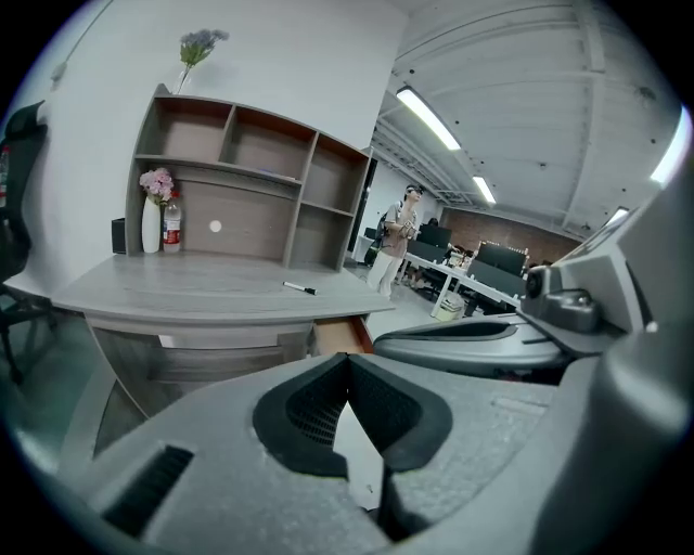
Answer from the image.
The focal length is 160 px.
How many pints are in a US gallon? 8 pints
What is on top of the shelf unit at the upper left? Purple-blue flowers in a vase
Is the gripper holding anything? It doesn't appear to be holding anything.
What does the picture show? A fisheye view past a grey gripper shows a wooden desk with shelves, and a person standing in an office behind it.
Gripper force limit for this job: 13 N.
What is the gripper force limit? The gripper force limit is 13 N.
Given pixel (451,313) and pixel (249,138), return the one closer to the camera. pixel (249,138)
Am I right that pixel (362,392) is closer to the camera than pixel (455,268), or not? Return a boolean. true
